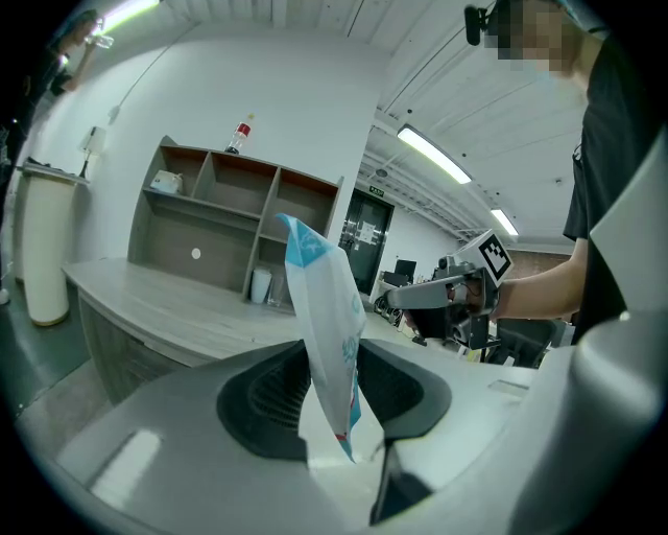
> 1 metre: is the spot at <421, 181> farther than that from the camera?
Yes
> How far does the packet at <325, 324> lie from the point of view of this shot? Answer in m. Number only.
0.08
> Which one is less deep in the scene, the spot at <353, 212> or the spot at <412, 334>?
spot at <412, 334>
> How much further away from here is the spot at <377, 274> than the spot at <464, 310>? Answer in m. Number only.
3.54
